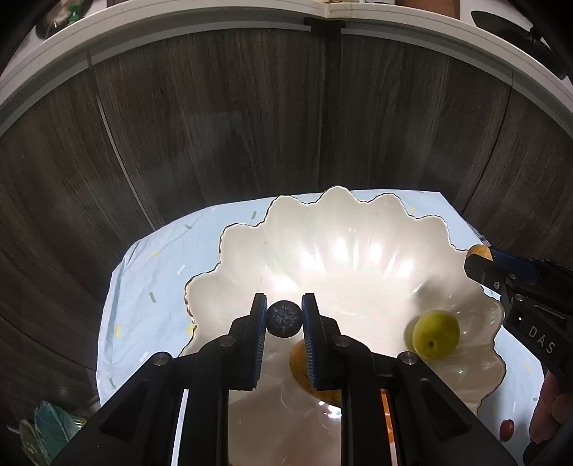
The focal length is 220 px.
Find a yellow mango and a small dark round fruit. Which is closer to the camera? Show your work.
Yellow mango: pixel (299, 365), depth ≈ 14.5 cm
Small dark round fruit: pixel (283, 317), depth ≈ 10.4 cm
Compare the depths: 10.4 < 14.5
Closer: small dark round fruit
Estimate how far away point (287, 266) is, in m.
0.22
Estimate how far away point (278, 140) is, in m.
0.43
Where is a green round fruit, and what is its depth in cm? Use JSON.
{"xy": [435, 334], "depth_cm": 14.3}
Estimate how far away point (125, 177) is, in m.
0.25
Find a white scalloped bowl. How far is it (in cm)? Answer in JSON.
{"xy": [322, 222], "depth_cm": 22.9}
